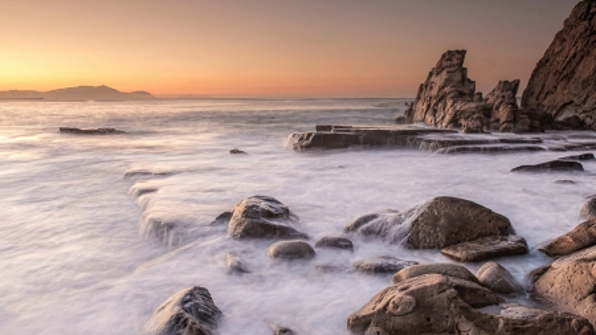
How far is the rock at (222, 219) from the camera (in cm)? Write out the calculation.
Opposite edges: (210, 224), (232, 213)
Actual span ≈ 35.5 cm
Apparent span = sqrt((232 - 210)^2 + (224 - 213)^2) = 25 px
Focal length ≈ 460 px
Distance from the camera = focal length * actual span / apparent span = 460 * 35.5 / 25 = 653.2 cm
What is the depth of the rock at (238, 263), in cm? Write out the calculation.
Opposite edges: (226, 270), (250, 271)
Actual span ≈ 25.2 cm
Apparent span = sqrt((250 - 226)^2 + (271 - 270)^2) = 24 px
Distance from the camera = focal length * actual span / apparent span = 460 * 25.2 / 24 = 483.0 cm
